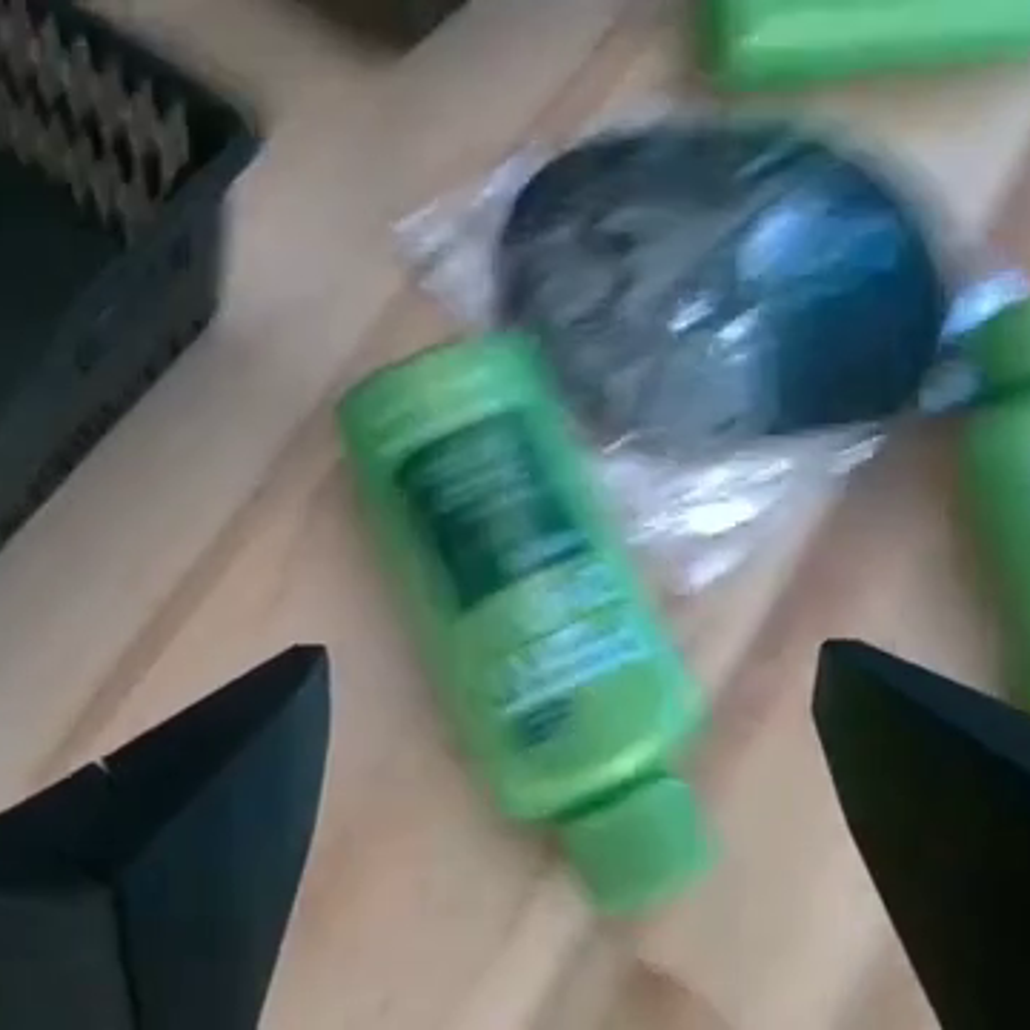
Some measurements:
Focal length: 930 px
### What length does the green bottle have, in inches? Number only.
3.9

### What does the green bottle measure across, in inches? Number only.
1.5

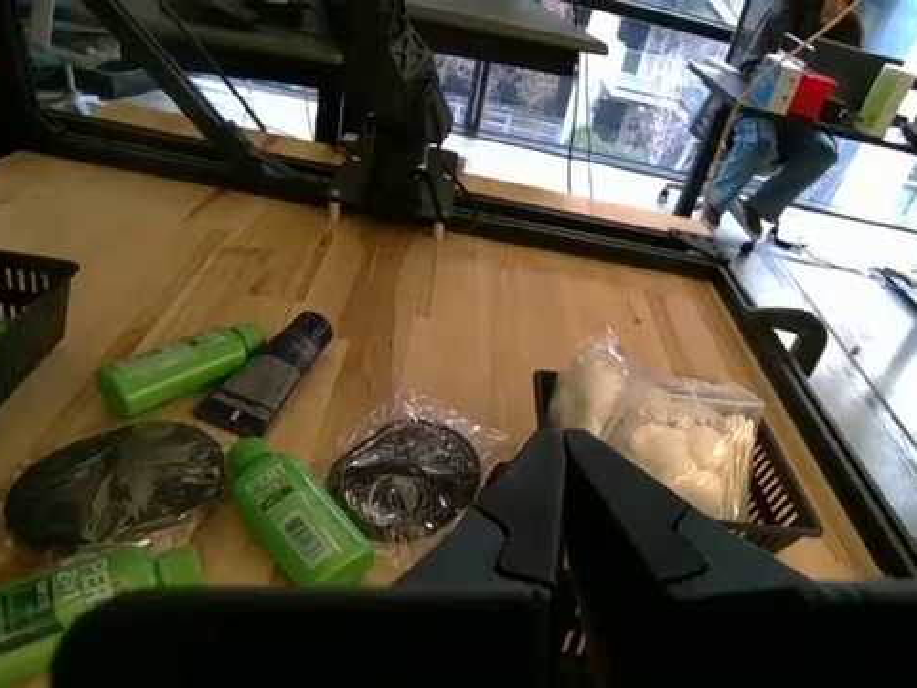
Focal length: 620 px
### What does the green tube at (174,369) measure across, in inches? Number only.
1.4

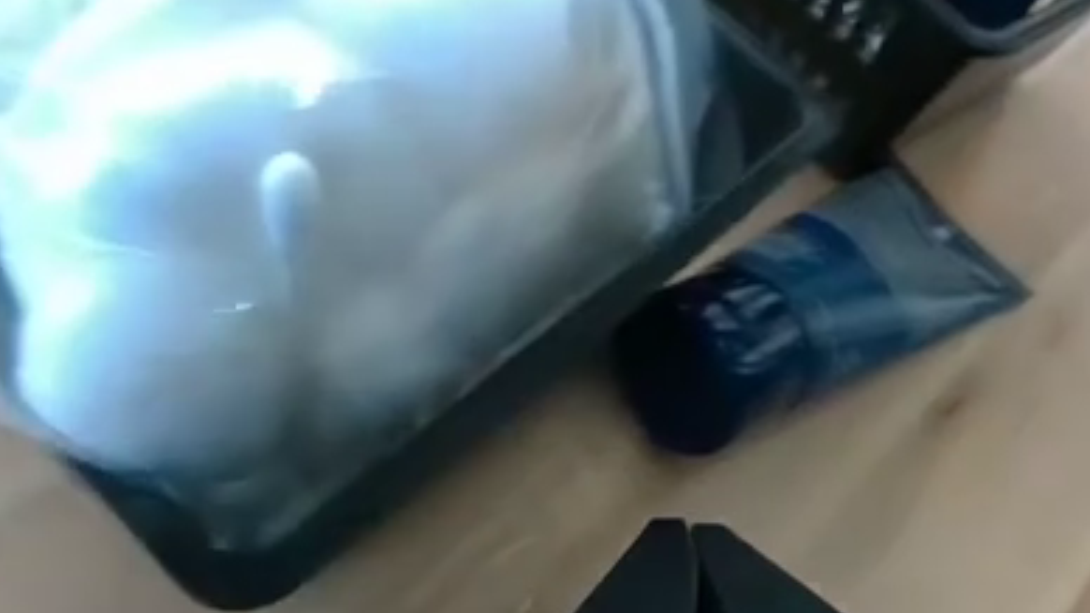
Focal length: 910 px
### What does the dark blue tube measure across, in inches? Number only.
1.3

